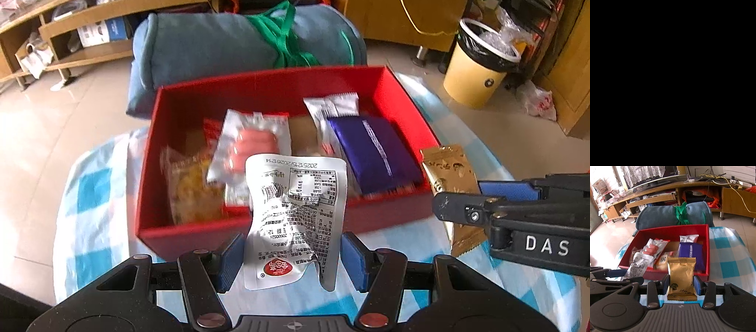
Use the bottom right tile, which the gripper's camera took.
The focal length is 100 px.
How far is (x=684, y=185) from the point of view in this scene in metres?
0.694

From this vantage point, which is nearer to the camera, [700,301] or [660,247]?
[700,301]

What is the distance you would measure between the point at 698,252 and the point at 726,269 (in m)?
0.102

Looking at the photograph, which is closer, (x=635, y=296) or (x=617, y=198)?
(x=635, y=296)

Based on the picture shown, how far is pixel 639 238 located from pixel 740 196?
2.515 ft

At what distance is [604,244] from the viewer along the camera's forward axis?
118.3cm

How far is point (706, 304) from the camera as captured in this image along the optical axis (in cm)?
5.3

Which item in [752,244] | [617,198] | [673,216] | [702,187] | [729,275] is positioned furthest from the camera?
[617,198]

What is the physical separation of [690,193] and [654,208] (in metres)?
0.547

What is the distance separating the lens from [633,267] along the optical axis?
0.201 meters

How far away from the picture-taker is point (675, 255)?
0.291 meters

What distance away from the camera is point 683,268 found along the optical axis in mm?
138

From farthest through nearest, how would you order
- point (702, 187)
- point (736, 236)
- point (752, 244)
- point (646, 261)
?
point (702, 187) > point (752, 244) > point (736, 236) > point (646, 261)

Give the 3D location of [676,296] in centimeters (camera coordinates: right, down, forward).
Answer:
(0.5, 7.0, 12.8)

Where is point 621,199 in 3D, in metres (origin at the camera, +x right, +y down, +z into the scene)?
(-0.788, -0.755, 1.126)

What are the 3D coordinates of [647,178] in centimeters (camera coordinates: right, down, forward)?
(-32.8, -84.5, 87.0)

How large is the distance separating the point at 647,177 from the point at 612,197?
89.6cm

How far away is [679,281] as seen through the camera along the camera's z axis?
0.131 m

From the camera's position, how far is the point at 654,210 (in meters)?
0.443

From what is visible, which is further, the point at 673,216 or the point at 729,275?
the point at 673,216

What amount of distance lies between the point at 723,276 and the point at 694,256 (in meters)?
0.105

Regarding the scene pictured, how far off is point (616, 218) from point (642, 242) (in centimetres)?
144.6

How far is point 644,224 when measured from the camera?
0.397 meters
